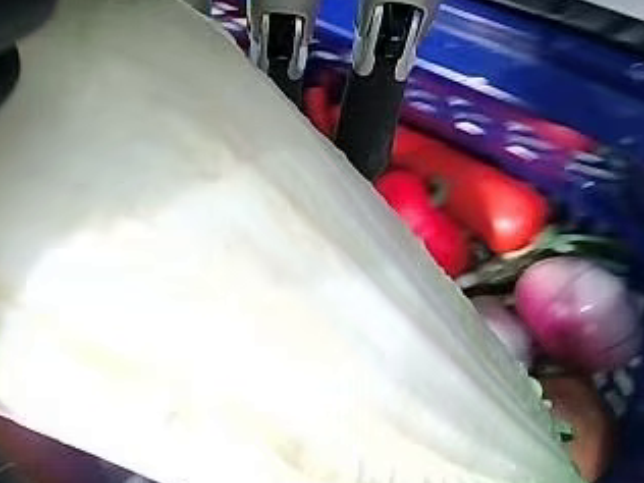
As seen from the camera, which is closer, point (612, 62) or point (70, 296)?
point (70, 296)

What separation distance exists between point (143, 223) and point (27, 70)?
0.091 feet

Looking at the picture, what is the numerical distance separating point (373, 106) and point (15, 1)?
100 millimetres

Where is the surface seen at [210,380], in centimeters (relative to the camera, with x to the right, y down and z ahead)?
(-1.9, 2.3, 10.8)

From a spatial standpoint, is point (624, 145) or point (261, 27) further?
point (624, 145)

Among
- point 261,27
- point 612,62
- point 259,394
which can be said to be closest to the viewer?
point 259,394

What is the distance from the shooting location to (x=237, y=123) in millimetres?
107

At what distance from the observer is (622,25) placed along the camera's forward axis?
249mm

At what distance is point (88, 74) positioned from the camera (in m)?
0.09

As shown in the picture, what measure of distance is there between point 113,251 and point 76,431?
0.03m

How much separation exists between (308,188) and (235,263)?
2.0 cm

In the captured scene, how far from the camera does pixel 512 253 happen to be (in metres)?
0.39

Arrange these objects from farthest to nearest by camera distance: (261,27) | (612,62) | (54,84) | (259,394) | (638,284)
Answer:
(638,284) > (612,62) > (261,27) > (259,394) > (54,84)

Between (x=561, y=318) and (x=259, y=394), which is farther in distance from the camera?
(x=561, y=318)

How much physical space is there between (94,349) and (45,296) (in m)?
0.01

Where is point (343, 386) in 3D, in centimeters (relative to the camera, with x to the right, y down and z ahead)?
(0.4, 2.7, 12.1)

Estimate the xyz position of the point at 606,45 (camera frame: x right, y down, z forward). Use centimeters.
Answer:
(9.9, -6.9, 24.9)

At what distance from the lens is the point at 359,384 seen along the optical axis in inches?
4.85

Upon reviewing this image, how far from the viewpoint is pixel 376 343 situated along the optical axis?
0.12 meters

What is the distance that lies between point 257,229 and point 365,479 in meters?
0.06

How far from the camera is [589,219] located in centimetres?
36.4

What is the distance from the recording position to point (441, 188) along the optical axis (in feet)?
1.32

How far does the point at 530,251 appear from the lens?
38.5 cm
